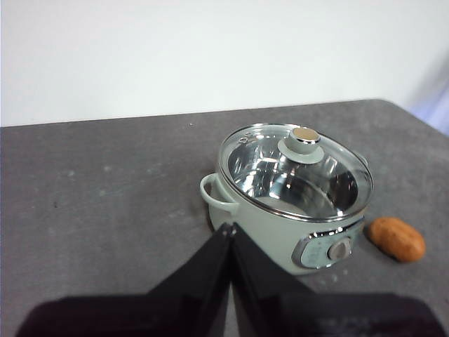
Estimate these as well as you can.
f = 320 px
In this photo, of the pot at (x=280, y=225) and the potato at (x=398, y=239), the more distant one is the potato.
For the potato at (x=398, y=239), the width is 6.2 cm.
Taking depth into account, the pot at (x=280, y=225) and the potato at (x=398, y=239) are 25.5 cm apart.
